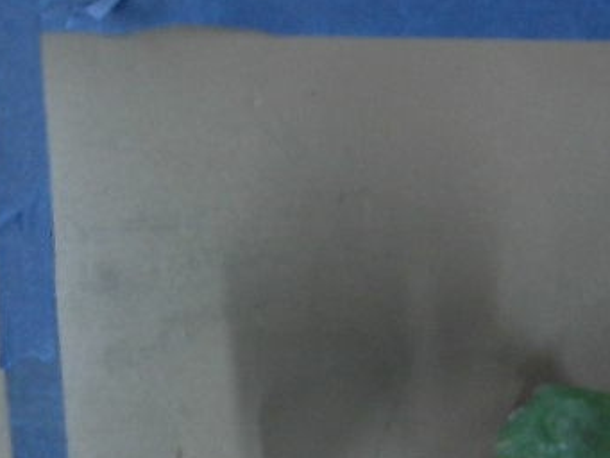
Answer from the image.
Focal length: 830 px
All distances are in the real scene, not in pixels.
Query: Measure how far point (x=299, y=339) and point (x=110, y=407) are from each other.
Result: A string stretched from point (x=299, y=339) to point (x=110, y=407) would measure 3.7 centimetres.
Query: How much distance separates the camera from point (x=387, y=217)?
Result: Seen from the camera, point (x=387, y=217) lies at a depth of 14.6 centimetres.
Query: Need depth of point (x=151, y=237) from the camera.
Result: The distance from the camera to point (x=151, y=237) is 14.8 centimetres.
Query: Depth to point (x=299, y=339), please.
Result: The distance from the camera to point (x=299, y=339) is 15.2 centimetres.
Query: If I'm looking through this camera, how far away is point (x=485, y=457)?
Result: Point (x=485, y=457) has a depth from the camera of 15.7 centimetres.
